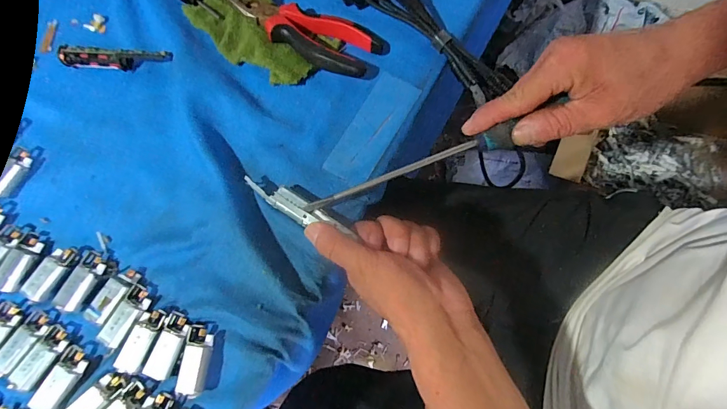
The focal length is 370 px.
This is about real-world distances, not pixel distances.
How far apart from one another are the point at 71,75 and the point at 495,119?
0.395 metres

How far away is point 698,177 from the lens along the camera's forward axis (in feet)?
2.791

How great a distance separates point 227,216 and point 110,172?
130mm

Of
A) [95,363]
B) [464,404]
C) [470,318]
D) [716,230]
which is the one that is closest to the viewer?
[464,404]

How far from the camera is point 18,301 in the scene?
0.294 m

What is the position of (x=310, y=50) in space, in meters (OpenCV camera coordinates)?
(-0.048, -0.140, 0.334)

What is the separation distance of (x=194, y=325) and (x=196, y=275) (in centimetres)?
4.0

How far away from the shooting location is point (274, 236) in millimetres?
308

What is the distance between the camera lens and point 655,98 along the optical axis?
0.764ft

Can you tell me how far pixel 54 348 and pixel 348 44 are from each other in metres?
0.355

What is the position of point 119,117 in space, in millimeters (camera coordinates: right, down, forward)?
(-230, -82, 347)

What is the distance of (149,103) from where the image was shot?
0.348 meters

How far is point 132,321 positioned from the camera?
281 millimetres

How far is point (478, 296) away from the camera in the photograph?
41.0 cm

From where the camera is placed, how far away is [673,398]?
0.839ft

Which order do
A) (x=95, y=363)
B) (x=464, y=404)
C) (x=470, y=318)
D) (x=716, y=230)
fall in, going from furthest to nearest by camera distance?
(x=716, y=230)
(x=95, y=363)
(x=470, y=318)
(x=464, y=404)

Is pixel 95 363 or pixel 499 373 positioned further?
pixel 95 363

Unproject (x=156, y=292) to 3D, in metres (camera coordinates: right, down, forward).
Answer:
(-0.167, 0.071, 0.297)

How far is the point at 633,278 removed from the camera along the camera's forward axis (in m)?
0.332

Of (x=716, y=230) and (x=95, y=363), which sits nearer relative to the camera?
(x=95, y=363)

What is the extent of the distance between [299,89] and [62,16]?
0.884ft

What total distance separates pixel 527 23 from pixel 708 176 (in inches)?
21.59

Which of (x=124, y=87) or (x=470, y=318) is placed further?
(x=124, y=87)
